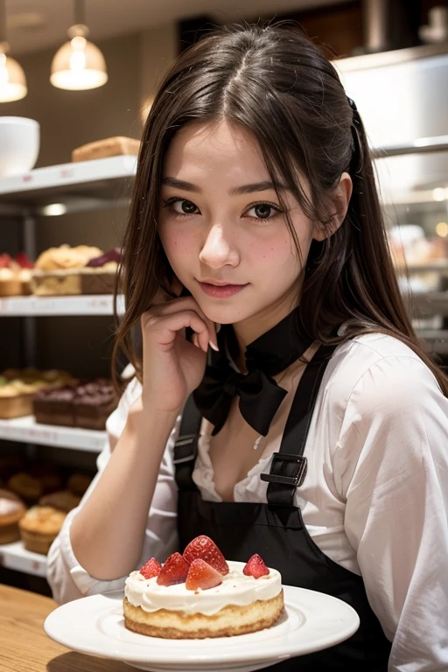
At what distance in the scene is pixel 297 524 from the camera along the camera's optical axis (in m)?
1.21

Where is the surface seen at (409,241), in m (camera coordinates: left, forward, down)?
(-0.90, 3.93, -0.46)

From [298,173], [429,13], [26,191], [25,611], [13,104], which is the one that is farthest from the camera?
[13,104]

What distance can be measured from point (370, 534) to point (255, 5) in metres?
4.34

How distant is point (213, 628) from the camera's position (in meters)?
0.99

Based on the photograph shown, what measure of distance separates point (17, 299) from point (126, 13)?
2.72 m

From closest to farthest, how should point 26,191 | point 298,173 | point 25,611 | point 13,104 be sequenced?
point 298,173 → point 25,611 → point 26,191 → point 13,104

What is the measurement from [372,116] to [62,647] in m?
3.22

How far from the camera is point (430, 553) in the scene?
107cm

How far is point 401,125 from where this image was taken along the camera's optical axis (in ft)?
12.8

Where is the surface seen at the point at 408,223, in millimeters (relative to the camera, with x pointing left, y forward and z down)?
(-893, 3936, -545)

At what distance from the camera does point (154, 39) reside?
5250 mm

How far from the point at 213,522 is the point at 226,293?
40 cm

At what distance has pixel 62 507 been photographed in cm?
299

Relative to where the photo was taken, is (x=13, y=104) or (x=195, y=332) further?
(x=13, y=104)

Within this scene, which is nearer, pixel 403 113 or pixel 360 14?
pixel 403 113

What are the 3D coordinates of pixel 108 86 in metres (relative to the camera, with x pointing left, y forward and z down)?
(0.76, 5.34, -1.64)

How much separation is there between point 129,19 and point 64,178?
9.00 ft

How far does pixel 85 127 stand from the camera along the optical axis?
17.7ft

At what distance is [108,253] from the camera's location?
2.82 metres

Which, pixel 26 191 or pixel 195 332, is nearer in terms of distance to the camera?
pixel 195 332

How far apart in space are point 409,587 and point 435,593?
3cm

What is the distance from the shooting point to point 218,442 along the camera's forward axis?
1.45 m
